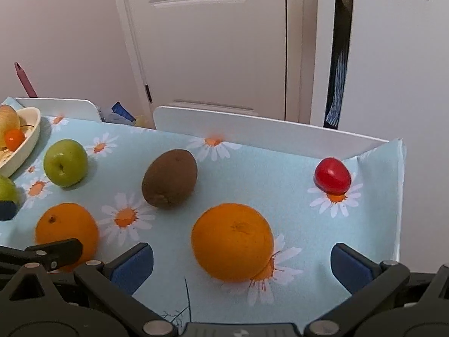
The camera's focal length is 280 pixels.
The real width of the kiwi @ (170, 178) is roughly 0.048 meters.
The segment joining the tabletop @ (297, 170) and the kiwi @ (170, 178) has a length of 0.123 meters.
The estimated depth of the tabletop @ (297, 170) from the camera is 0.278 meters.
